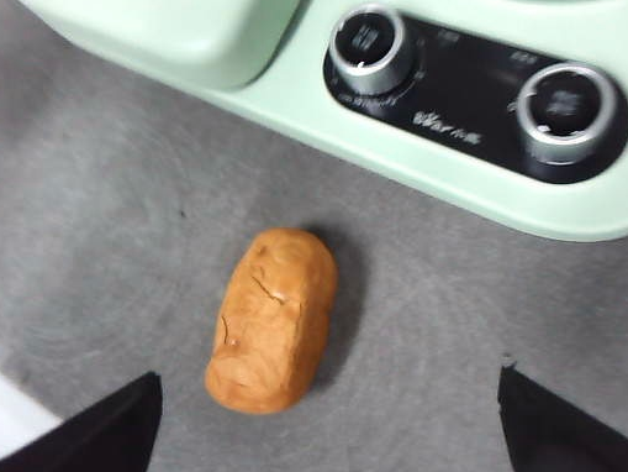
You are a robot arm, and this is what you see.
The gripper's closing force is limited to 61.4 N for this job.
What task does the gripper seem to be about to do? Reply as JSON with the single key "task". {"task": "pick up an object"}
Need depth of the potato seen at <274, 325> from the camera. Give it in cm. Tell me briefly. Relative to the camera, the potato seen at <274, 325> sits at a depth of 25.7 centimeters.
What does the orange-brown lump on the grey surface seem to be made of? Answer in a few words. Soft modelling clay or similar
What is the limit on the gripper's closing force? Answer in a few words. 61.4 N
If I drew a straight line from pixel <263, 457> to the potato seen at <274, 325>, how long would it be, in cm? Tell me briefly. The actual distance between pixel <263, 457> and the potato seen at <274, 325> is close to 8.5 centimeters.
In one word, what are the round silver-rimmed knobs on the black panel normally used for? Adjusting
